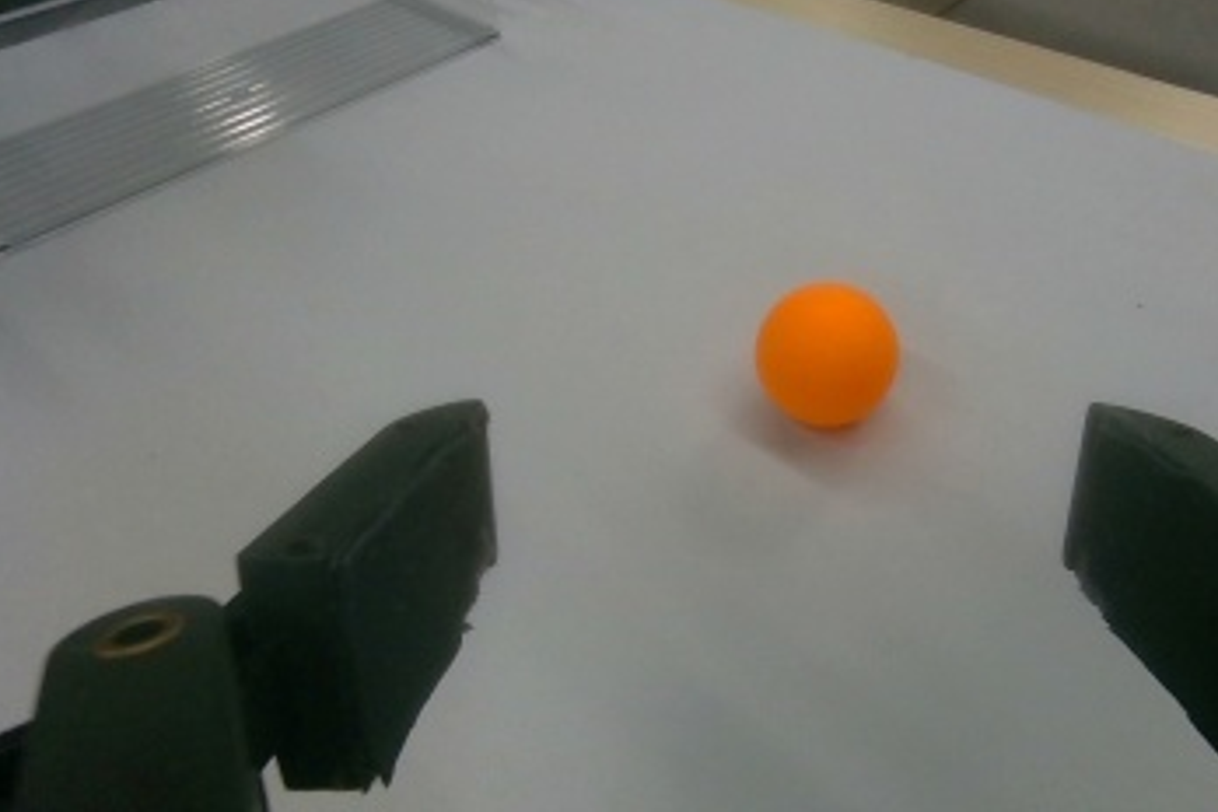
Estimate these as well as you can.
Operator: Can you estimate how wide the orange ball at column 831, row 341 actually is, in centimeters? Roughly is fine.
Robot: Close to 4cm.
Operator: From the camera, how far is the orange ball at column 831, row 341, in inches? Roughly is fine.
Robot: Approximately 8in.
